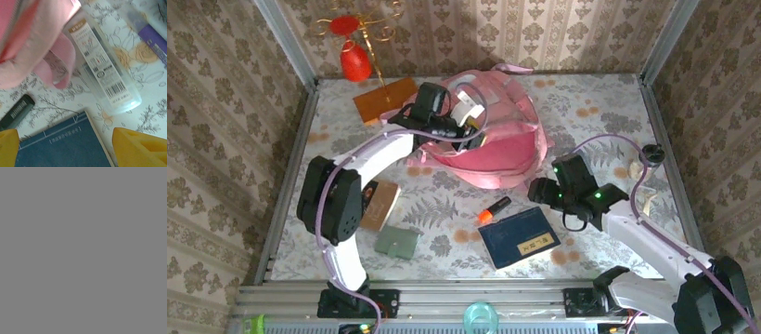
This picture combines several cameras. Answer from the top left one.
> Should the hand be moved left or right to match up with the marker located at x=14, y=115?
left
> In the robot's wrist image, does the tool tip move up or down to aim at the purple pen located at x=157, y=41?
up
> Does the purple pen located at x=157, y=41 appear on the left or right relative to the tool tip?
right
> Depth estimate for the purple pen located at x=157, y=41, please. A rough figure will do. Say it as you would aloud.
fourteen centimetres
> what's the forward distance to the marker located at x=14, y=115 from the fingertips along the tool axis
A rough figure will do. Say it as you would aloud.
ten centimetres
